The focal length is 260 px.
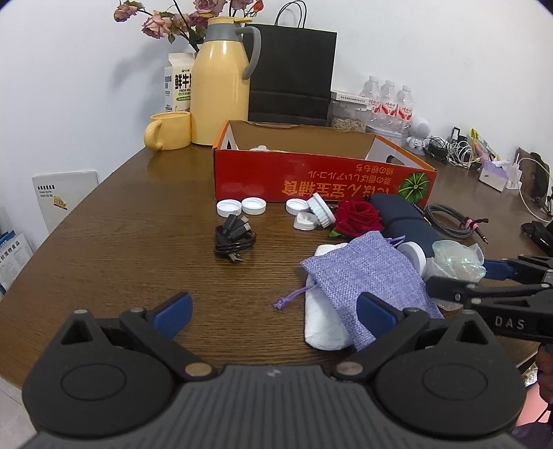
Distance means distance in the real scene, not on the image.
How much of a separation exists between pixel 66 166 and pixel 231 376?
115.8 cm

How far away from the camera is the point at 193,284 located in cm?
21.1

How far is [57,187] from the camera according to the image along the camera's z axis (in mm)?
816

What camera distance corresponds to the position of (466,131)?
79.4cm

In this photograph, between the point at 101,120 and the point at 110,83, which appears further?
the point at 101,120

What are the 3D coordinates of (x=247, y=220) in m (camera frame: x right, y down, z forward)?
(-0.032, -0.013, 0.303)

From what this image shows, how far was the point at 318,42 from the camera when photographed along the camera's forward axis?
0.553m

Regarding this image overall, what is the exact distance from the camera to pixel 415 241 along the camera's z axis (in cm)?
24.7

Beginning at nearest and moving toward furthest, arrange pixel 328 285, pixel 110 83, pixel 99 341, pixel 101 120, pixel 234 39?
1. pixel 99 341
2. pixel 328 285
3. pixel 234 39
4. pixel 110 83
5. pixel 101 120

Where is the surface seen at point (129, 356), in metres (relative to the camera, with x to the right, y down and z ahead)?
(-0.040, 0.035, 0.057)

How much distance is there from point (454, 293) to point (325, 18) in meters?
0.833

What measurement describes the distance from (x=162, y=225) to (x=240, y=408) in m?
0.270

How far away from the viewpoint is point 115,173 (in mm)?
408

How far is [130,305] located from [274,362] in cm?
12.4

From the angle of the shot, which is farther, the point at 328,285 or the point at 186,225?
the point at 186,225

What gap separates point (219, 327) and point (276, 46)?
0.693 metres

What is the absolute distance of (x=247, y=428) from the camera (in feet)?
0.130

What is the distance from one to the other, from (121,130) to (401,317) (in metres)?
0.967

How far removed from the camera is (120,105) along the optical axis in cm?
69.8

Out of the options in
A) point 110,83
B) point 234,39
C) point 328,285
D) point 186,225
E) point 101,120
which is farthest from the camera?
point 101,120

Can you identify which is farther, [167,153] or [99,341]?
[167,153]

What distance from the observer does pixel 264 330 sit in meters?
0.180

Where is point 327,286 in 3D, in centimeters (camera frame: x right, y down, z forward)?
(3.9, 4.1, 18.8)
